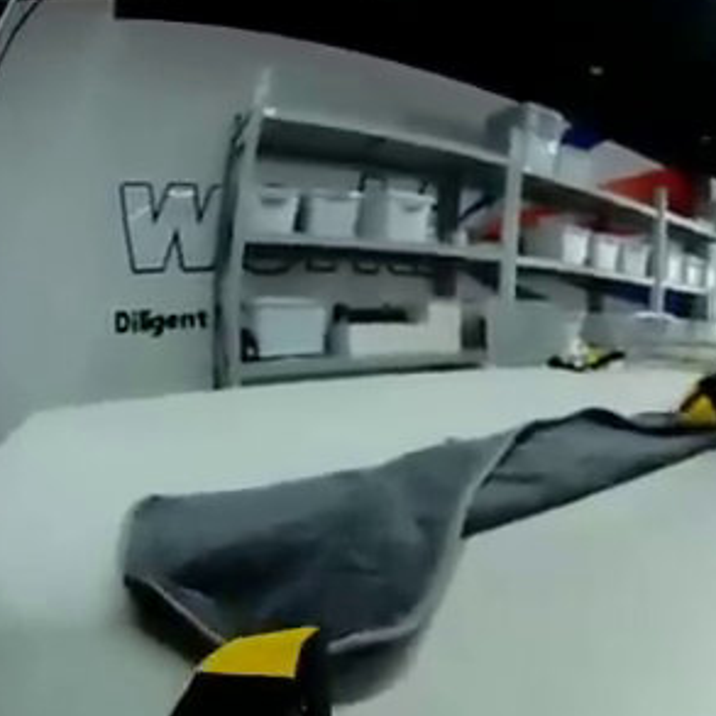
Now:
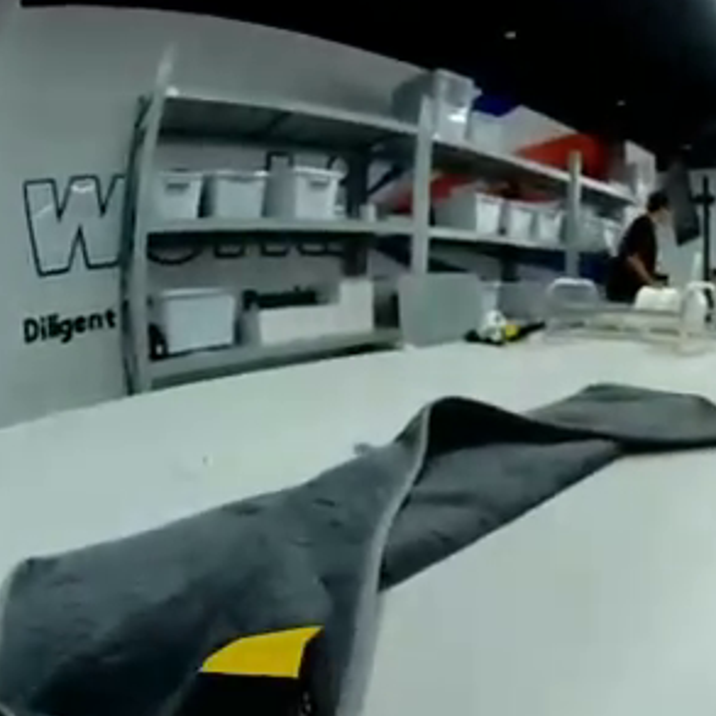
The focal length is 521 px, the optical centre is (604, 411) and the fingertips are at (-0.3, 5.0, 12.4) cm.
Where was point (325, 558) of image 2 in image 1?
[417, 509]
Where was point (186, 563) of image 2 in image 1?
[292, 508]
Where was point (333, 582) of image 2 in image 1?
[427, 523]
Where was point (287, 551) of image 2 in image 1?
[384, 504]
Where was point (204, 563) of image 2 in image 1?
[308, 510]
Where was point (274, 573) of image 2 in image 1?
[373, 518]
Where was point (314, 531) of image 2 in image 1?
[408, 492]
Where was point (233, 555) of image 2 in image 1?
[333, 507]
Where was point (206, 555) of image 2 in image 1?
[309, 505]
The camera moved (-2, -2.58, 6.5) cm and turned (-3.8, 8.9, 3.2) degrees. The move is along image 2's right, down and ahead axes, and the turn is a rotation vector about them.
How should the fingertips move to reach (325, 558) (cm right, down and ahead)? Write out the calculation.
Match in image 1: (417, 509)
Lens distortion: too large to triangulate
Depth ≈ 24.1 cm
Right of the camera ≈ -14.9 cm
Down from the camera ≈ 7.9 cm
From the fingertips = (right, down, depth) - fingertips = (-14.9, 7.9, 24.1) - (-0.3, 5.0, 12.4) = (-14.6, 2.9, 11.7) cm
Between the fingers? no
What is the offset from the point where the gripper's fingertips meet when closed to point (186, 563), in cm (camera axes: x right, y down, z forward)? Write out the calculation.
Match in image 1: (292, 508)
Lens distortion: too large to triangulate
Depth ≈ 22.0 cm
Right of the camera ≈ -24.4 cm
Down from the camera ≈ 8.9 cm
From the fingertips = (right, down, depth) - fingertips = (-24.4, 8.9, 22.0) - (-0.3, 5.0, 12.4) = (-24.1, 3.9, 9.6) cm
Between the fingers? no
